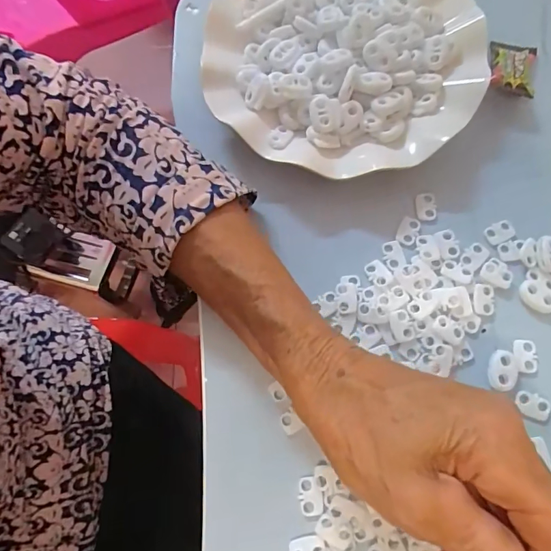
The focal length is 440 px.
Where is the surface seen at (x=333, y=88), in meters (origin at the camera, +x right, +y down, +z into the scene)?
(0.037, -0.120, 0.275)

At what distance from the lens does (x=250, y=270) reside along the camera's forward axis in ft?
0.702

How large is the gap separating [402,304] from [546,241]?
96mm

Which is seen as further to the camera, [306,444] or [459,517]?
[306,444]

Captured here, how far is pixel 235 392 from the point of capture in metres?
0.250

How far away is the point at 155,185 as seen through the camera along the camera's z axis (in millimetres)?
230

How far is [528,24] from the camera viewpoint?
11.93 inches

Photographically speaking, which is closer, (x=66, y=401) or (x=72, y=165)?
(x=72, y=165)

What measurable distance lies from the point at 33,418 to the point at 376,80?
0.330 meters

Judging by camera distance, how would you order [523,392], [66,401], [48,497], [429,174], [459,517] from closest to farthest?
[459,517] < [523,392] < [429,174] < [48,497] < [66,401]

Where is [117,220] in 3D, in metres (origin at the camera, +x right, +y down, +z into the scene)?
(-0.086, -0.031, 0.244)

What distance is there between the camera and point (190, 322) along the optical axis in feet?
3.346

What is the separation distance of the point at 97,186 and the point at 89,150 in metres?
0.020

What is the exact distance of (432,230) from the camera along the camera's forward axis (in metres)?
0.269

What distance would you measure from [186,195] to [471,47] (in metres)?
0.214

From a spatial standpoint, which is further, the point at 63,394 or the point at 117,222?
the point at 63,394

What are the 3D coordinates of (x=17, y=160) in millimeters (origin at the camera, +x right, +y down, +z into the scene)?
(-133, -59, 229)

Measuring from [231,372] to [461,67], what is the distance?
24.4 centimetres

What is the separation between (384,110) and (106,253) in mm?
720

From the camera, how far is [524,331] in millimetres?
249

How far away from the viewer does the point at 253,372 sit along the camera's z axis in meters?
0.252

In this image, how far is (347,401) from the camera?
17.6 centimetres

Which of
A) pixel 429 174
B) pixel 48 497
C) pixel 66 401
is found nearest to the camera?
pixel 429 174
